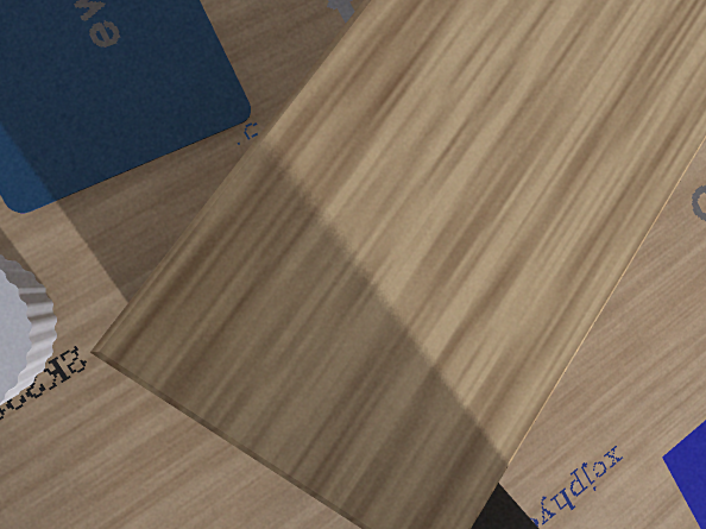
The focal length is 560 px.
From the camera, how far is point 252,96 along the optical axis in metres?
0.125

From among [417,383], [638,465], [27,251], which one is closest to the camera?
[417,383]

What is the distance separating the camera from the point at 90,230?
0.379ft

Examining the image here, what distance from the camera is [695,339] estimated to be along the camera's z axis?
0.156 meters

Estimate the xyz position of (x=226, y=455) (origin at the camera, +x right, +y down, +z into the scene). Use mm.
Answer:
(-28, 42, 121)

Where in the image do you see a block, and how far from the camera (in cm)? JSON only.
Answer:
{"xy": [428, 239], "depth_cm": 7.4}

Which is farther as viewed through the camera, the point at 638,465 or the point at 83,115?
the point at 638,465

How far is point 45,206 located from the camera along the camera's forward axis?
0.113m

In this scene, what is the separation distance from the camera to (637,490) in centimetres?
14.9

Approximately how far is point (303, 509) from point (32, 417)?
60 millimetres

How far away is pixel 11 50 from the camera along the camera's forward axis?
0.112m

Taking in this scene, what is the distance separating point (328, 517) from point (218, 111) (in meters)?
0.095

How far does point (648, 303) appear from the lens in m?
0.152

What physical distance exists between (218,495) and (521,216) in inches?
3.49

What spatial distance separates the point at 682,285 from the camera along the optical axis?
0.155 metres

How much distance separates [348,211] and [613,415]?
4.48 inches

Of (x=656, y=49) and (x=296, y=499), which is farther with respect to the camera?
(x=296, y=499)

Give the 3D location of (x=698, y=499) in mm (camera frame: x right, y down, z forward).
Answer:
(95, 65, 154)
